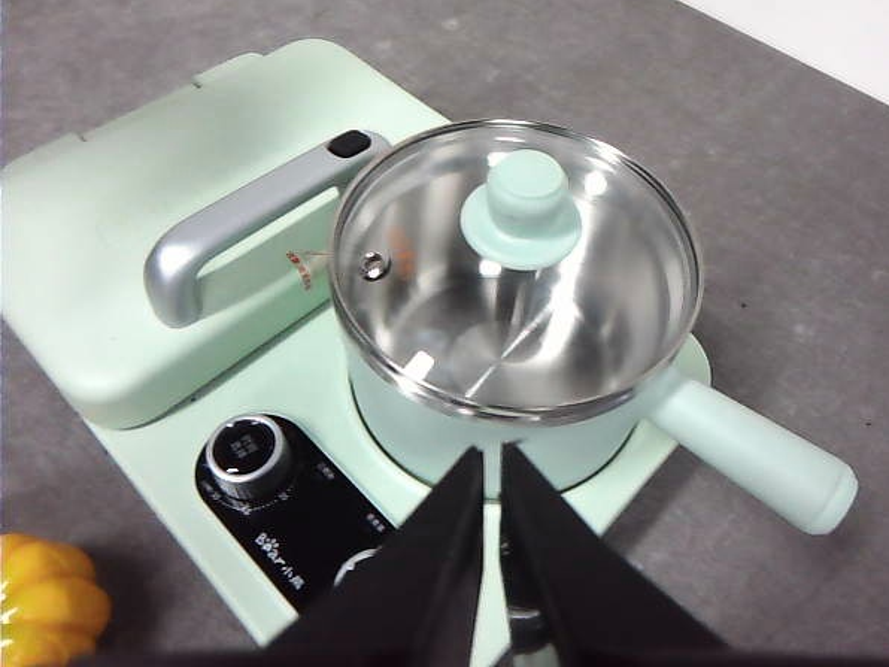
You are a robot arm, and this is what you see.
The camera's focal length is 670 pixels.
Question: Which side of the lid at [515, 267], right or left in the camera view, faces away from the pumpkin?
Answer: right

Question: Does a tool sliding straight from the pumpkin to the lid move toward the image's left edge?
Answer: no

